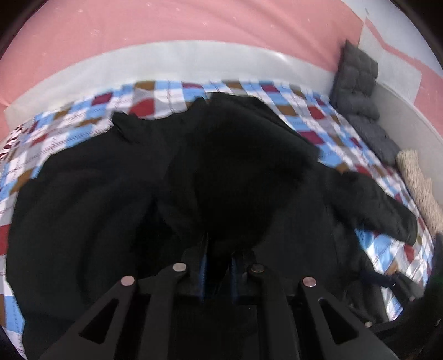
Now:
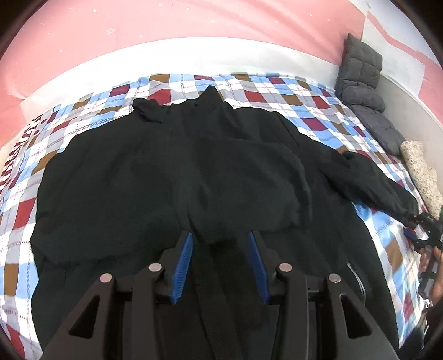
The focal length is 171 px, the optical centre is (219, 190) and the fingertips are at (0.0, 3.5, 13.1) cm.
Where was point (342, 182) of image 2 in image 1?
[349, 211]
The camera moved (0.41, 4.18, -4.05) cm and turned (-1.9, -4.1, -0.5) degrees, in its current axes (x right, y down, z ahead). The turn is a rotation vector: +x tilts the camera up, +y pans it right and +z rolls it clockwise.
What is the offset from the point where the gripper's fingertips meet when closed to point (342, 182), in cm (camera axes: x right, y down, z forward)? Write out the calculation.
Same point in image 1: (349, 211)
Lens distortion: too large to triangulate
Depth ≈ 23.2 cm
Right of the camera ≈ 20.7 cm
Down from the camera ≈ -1.4 cm
From the fingertips = (right, down, depth) - fingertips = (20.7, -1.4, 23.2) - (0.0, 3.5, 13.1) = (20.7, -4.9, 10.1) cm
If I closed now, would that point be between the fingertips? no
